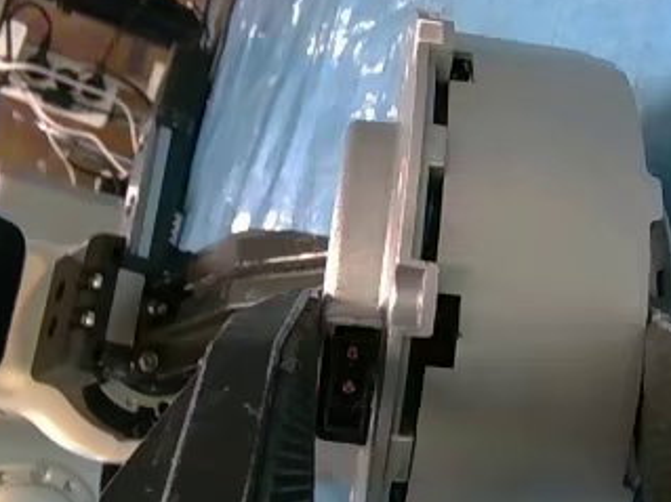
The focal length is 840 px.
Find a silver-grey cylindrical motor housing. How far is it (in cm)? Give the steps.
Location: (518, 345)
Edges: (331, 314), (642, 348)
Size in the image = sqrt((642 - 331)**2 + (348 - 314)**2) = 313 px
Real size ~ 3.8 cm
Distance = focal length * real size / size in the image = 840 * 3.8 / 313 = 10.2 cm
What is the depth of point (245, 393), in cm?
7.7
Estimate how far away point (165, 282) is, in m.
0.21
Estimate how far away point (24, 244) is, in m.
0.21
